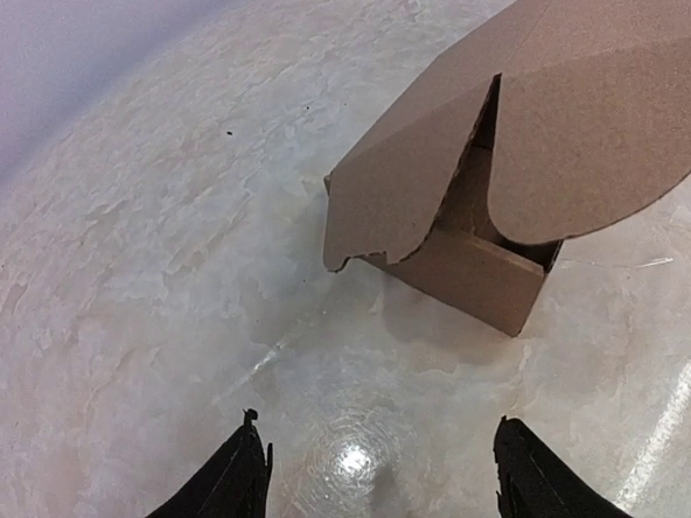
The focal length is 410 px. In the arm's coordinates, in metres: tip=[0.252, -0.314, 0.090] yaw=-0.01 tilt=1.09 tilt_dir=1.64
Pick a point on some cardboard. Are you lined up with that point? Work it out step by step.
Cardboard: pixel (577, 106)
Where the gripper would land if it went straight down: (411, 465)
Gap right in the image ≈ 0.050 m
Gap up in the image ≈ 0.048 m
Image right, in the arm's axes = (cos(yaw), sin(yaw)) = (cos(-0.01), sin(-0.01)) = (1.000, -0.010)
Image up, in the arm's axes = (-sin(yaw), cos(yaw)) = (0.010, 1.000)
Move = gap right · image right + gap up · image up = 0.050 · (1.000, -0.010) + 0.048 · (0.010, 1.000) = (0.050, 0.048) m
Goal = tip + move = (0.252, -0.314) + (0.050, 0.048) = (0.302, -0.266) m
Distance to move = √(0.050² + 0.048²) = 0.069 m
Lined up (within 0.02 m)? 0.069 ≥ 0.02, so no
